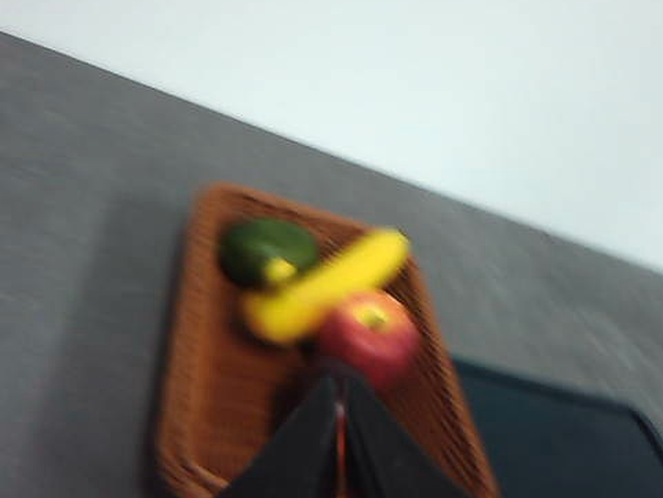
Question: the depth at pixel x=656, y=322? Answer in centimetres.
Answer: Around 82.6 centimetres.

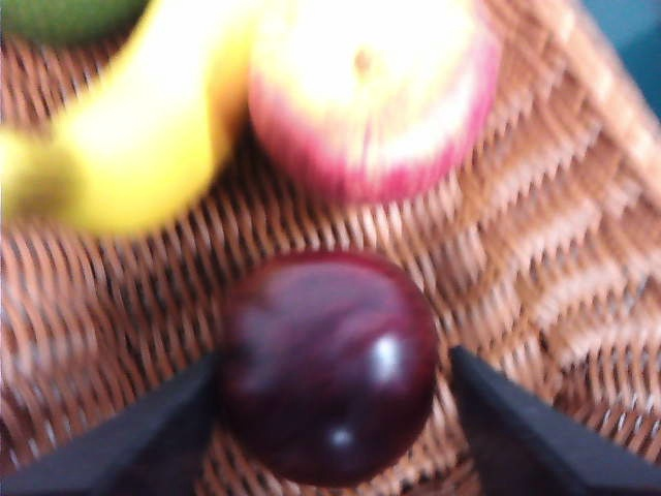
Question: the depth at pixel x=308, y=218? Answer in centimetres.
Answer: Around 17.6 centimetres.

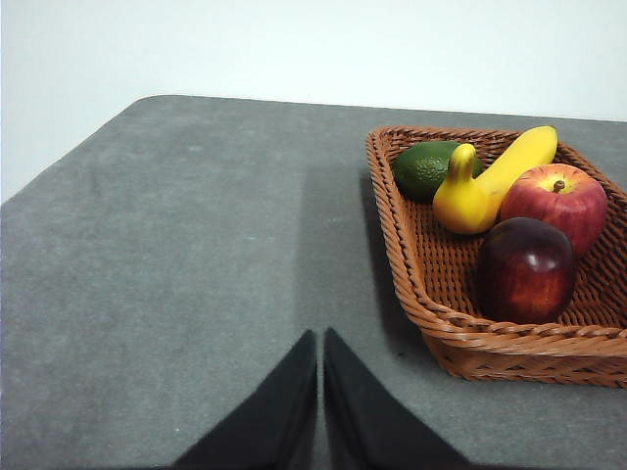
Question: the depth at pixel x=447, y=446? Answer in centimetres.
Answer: Around 7.1 centimetres.

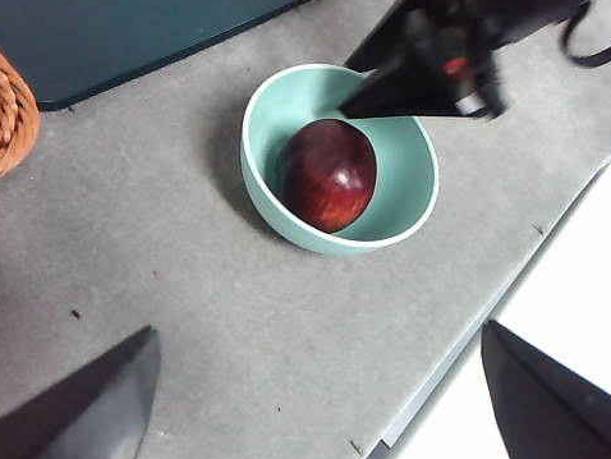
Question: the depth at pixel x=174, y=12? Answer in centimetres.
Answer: Around 39.1 centimetres.

